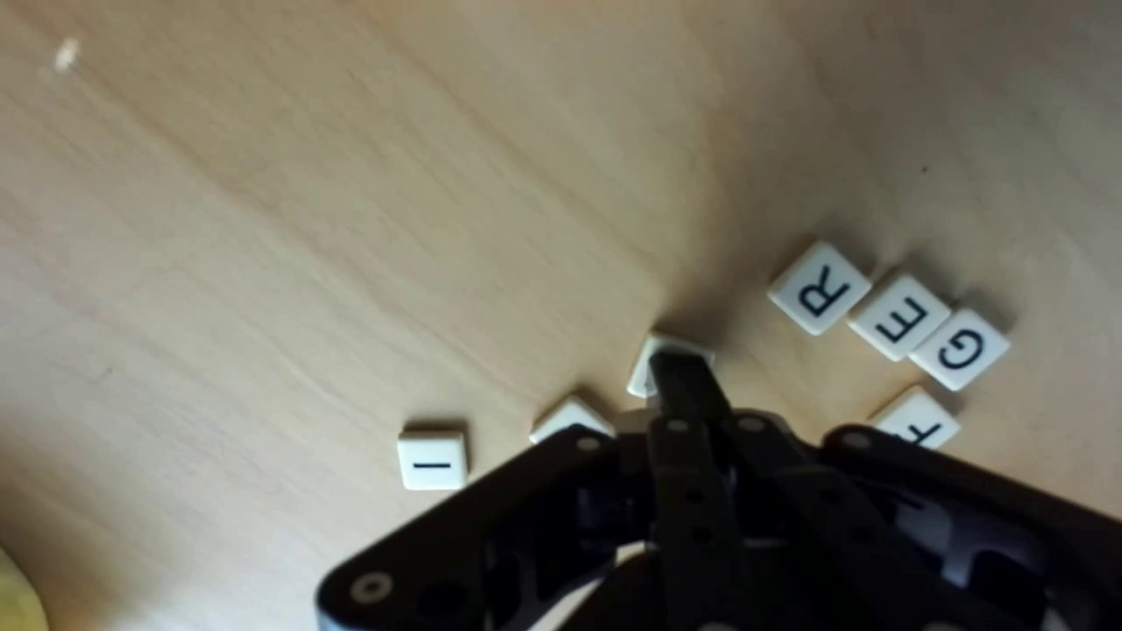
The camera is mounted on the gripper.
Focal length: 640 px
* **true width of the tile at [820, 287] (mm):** 19
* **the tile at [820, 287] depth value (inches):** 6.3
